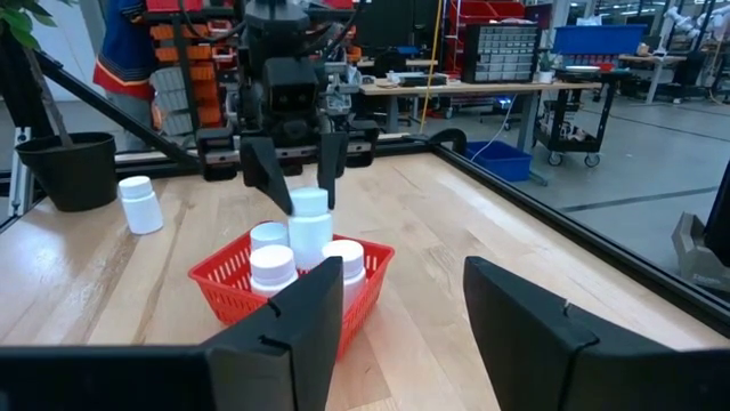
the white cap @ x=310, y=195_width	3.1 cm
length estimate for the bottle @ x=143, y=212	7.5 cm
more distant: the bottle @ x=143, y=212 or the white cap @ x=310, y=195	the bottle
